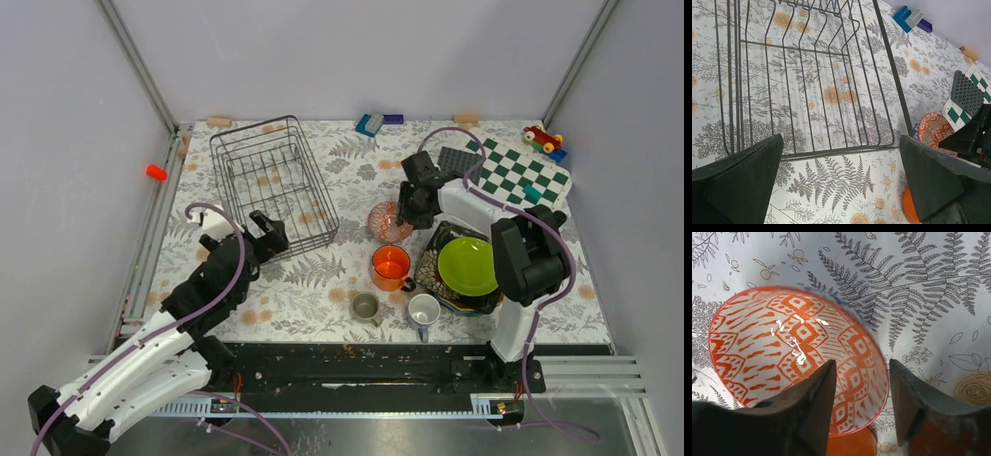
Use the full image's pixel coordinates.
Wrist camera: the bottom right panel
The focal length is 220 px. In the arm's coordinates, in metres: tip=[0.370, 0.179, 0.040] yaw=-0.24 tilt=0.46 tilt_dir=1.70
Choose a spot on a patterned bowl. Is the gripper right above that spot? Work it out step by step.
Patterned bowl: pixel (799, 360)
Where the gripper would land: (870, 341)
Gap right in the picture ≈ -0.051 m
Gap up in the picture ≈ -0.008 m
Picture right, in the arm's axes = (cos(yaw), sin(yaw)) = (cos(-0.24), sin(-0.24)) = (0.971, -0.238)
Picture up, in the arm's axes = (-sin(yaw), cos(yaw)) = (0.238, 0.971)
Move = gap right × picture right + gap up × picture up = -0.051 × (0.971, -0.238) + (-0.008) × (0.238, 0.971) = (-0.051, 0.004) m
New position = tip + move = (0.370, 0.179) + (-0.051, 0.004) = (0.319, 0.183) m
Distance to move = √((-0.051)² + 0.004²) = 0.051 m
Lined up (within 0.02 m)? 0.051 ≥ 0.02, so no
